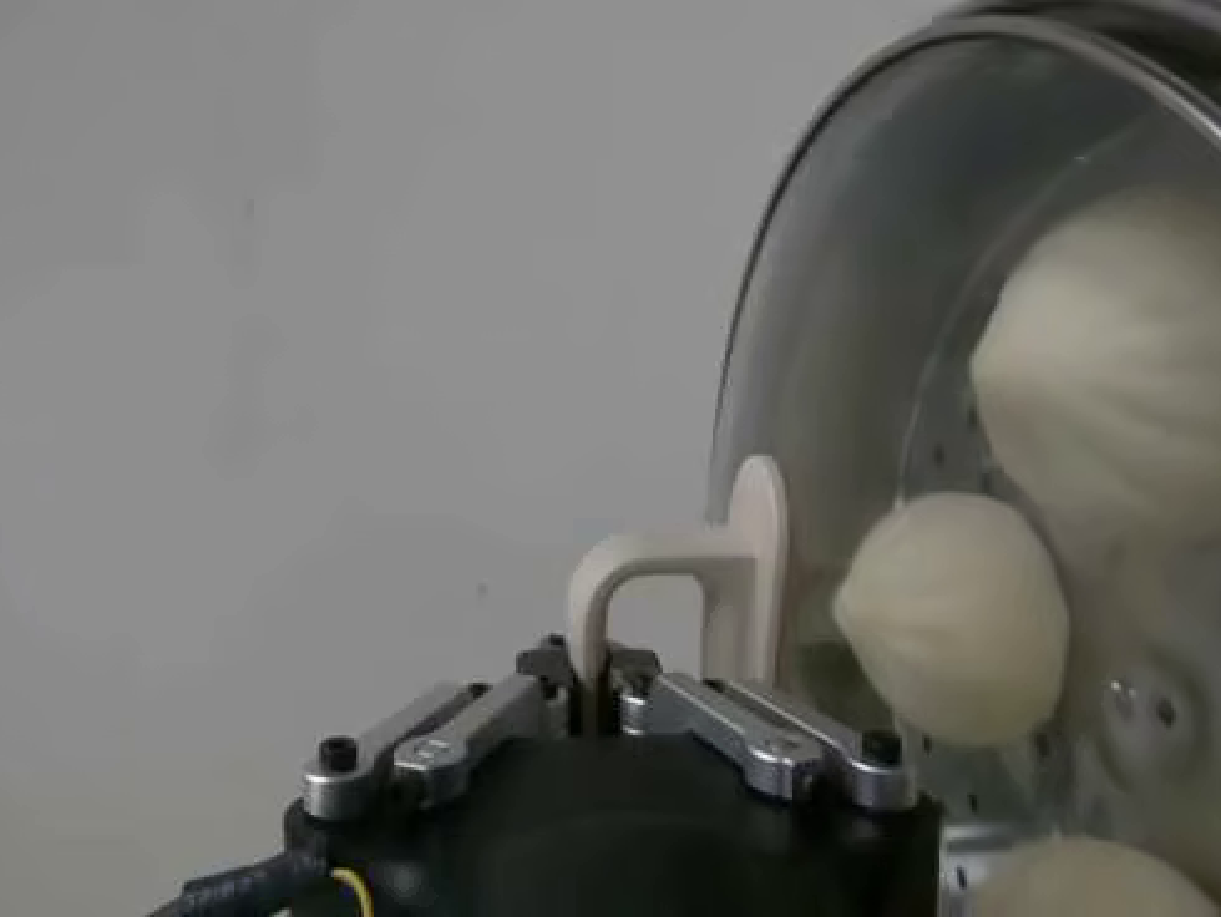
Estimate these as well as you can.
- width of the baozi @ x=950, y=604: 6 cm
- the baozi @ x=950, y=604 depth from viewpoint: 23 cm
